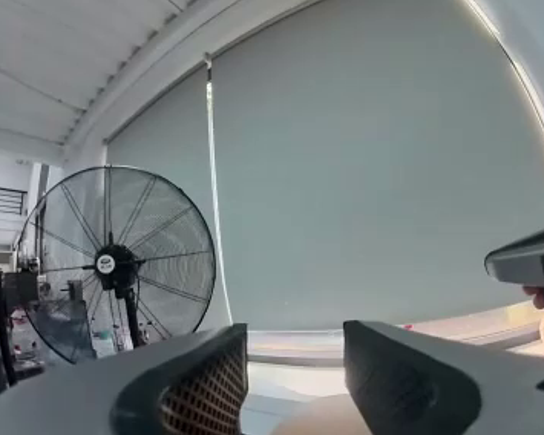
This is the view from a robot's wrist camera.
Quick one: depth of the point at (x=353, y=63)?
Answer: 101.6 centimeters
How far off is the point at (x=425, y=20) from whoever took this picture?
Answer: 83.3 centimeters
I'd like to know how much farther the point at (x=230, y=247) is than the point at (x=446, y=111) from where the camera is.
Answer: 47.9 centimeters
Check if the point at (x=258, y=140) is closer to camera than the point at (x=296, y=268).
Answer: no
